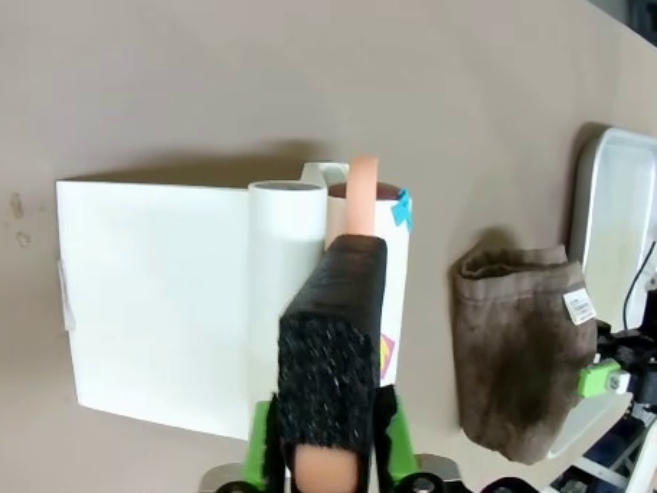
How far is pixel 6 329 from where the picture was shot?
190 mm

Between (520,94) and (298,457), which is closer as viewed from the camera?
(298,457)

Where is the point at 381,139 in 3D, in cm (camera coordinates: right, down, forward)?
(3.1, -6.2, 29.8)

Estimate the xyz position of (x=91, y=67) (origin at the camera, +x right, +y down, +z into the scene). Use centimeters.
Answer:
(-9.6, -7.5, 19.1)

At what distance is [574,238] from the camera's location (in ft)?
1.517

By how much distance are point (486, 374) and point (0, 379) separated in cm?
32.7

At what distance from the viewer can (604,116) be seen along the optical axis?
19.19 inches

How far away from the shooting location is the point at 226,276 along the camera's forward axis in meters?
0.186

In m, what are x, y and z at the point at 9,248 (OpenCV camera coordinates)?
(-0.129, 0.000, 0.185)

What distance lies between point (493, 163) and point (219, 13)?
23.3 centimetres

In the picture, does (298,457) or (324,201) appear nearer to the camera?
(298,457)

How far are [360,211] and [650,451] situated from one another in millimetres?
2101

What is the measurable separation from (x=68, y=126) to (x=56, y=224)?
1.62 inches

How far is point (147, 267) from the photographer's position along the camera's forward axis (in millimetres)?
192

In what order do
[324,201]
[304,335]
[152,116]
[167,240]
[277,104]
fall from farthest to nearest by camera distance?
[277,104] > [152,116] > [167,240] > [324,201] > [304,335]

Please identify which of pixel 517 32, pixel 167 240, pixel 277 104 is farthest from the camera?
pixel 517 32

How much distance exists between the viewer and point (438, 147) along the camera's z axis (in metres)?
0.331

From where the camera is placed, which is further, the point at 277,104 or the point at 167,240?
the point at 277,104

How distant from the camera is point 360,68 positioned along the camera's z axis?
278 millimetres

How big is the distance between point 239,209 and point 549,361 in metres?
0.274

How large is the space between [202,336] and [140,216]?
0.169ft

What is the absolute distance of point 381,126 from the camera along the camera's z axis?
0.296 meters

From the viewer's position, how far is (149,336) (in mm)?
198
